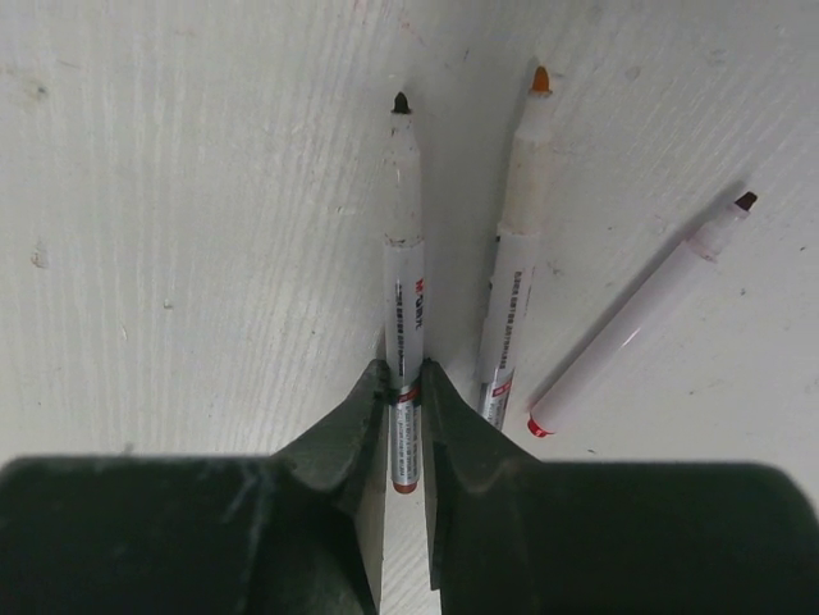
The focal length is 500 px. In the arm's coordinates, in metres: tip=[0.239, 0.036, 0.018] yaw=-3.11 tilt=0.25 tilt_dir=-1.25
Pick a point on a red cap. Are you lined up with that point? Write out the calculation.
Red cap: at (539, 432)
Where the gripper would land: (406, 370)
Offset right in the image ≈ 0.041 m
Offset up in the image ≈ -0.018 m
Image right, in the arm's axes = (cos(yaw), sin(yaw)) = (cos(-3.11), sin(-3.11)) = (-1.000, -0.032)
Image up, in the arm's axes = (-sin(yaw), cos(yaw)) = (0.032, -1.000)
Move = offset right · image right + offset up · image up = 0.041 · (-1.000, -0.032) + (-0.018) · (0.032, -1.000) = (-0.042, 0.017) m
Goal = tip + move = (0.239, 0.036) + (-0.042, 0.017) = (0.197, 0.053) m
Distance to move = √((-0.042)² + 0.017²) = 0.045 m
Lined up (within 0.02 m)? 0.045 ≥ 0.02, so no
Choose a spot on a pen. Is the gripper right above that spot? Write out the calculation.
Pen: at (646, 310)
Where the gripper would land: (406, 370)
Offset right in the image ≈ 0.061 m
Offset up in the image ≈ 0.029 m
Image right, in the arm's axes = (cos(yaw), sin(yaw)) = (cos(-3.11), sin(-3.11)) = (-1.000, -0.032)
Image up, in the arm's axes = (-sin(yaw), cos(yaw)) = (0.032, -1.000)
Move = offset right · image right + offset up · image up = 0.061 · (-1.000, -0.032) + 0.029 · (0.032, -1.000) = (-0.060, -0.031) m
Goal = tip + move = (0.239, 0.036) + (-0.060, -0.031) = (0.179, 0.005) m
Distance to move = √((-0.060)² + (-0.031)²) = 0.068 m
Lined up (within 0.02 m)? 0.068 ≥ 0.02, so no
